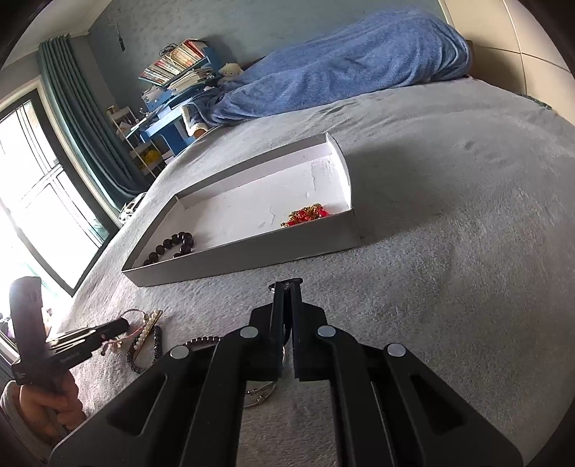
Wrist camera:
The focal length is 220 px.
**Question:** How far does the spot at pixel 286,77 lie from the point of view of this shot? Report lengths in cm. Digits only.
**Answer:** 80.0

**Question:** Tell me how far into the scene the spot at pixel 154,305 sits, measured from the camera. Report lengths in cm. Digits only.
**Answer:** 21.7

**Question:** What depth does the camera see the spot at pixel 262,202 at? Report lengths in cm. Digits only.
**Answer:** 28.2

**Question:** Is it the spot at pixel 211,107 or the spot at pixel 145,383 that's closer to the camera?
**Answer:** spot at pixel 145,383

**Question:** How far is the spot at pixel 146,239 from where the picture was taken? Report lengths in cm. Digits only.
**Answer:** 29.6

